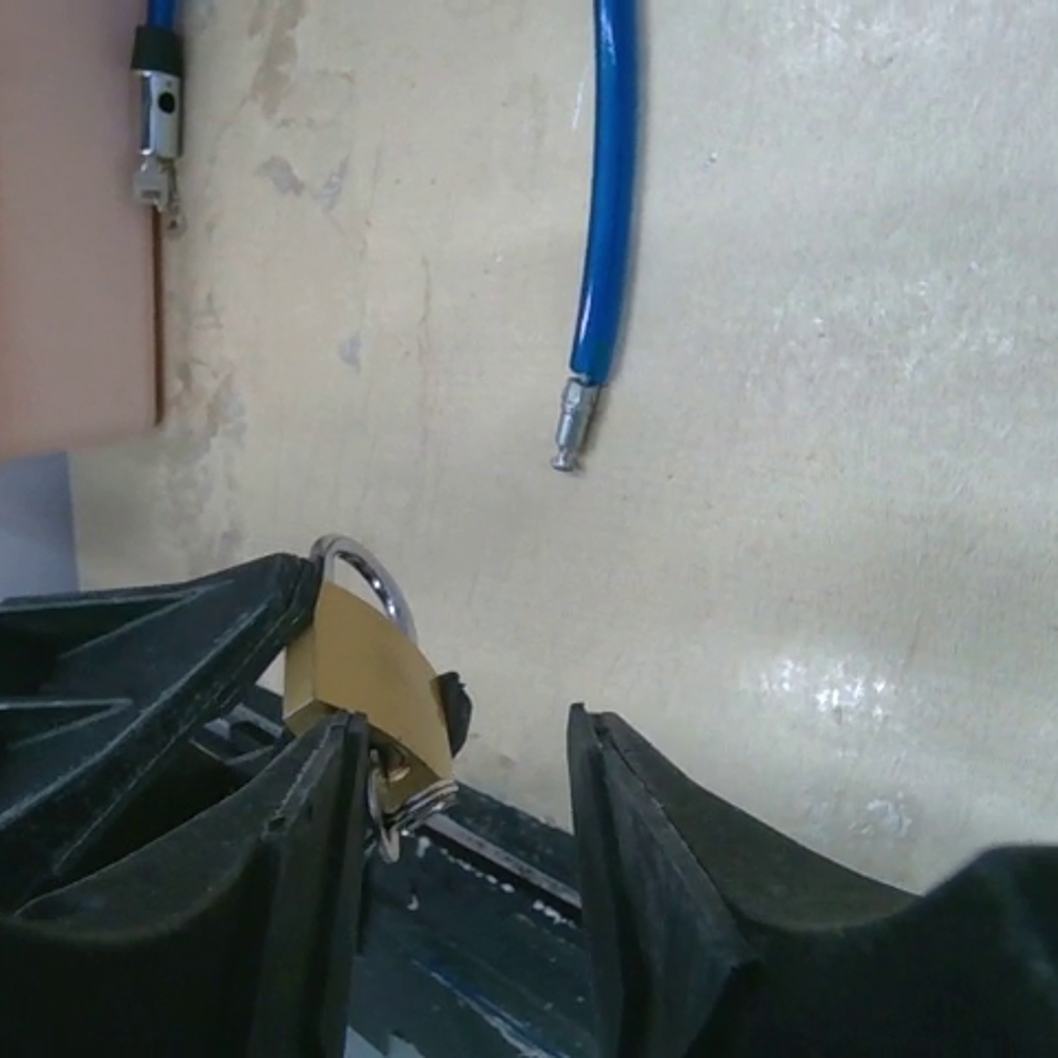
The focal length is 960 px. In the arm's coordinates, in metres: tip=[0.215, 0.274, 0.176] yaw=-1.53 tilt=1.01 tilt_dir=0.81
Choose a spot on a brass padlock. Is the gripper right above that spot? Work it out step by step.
Brass padlock: at (360, 671)
Spot straight below the gripper: (924, 574)
Offset right in the picture ≈ -0.024 m
Offset up in the picture ≈ 0.002 m
Picture right, in the arm's axes = (cos(yaw), sin(yaw)) = (cos(-1.53), sin(-1.53)) = (0.041, -0.999)
Picture up, in the arm's axes = (-sin(yaw), cos(yaw)) = (0.999, 0.041)
Move = offset right * picture right + offset up * picture up = -0.024 * (0.041, -0.999) + 0.002 * (0.999, 0.041) = (0.001, 0.024) m
Goal = tip + move = (0.215, 0.274) + (0.001, 0.024) = (0.216, 0.298) m
Length of the move = sqrt(0.001^2 + 0.024^2) = 0.024 m
Lined up (within 0.02 m)? 0.024 >= 0.02, so no
